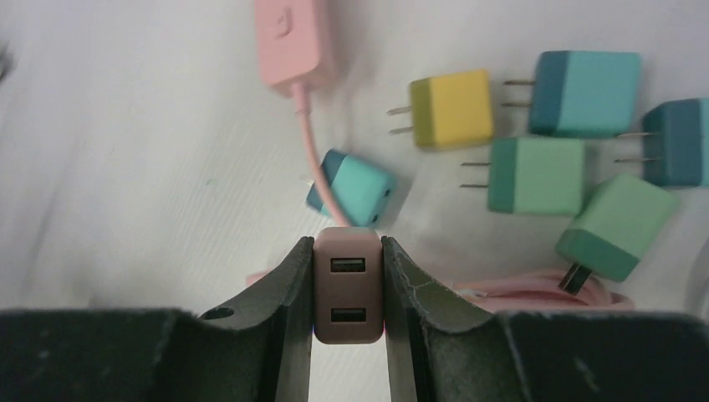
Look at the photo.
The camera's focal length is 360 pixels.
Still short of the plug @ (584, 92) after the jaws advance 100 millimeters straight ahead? No
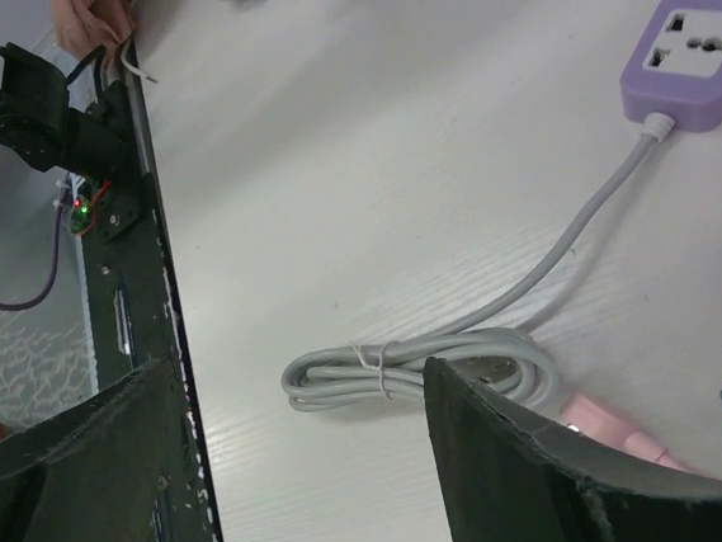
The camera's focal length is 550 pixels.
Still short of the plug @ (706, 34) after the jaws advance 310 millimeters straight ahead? No
